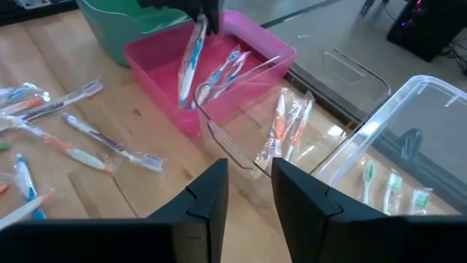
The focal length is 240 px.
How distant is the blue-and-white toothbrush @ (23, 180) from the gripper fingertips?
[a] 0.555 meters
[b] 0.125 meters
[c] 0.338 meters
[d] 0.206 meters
[c]
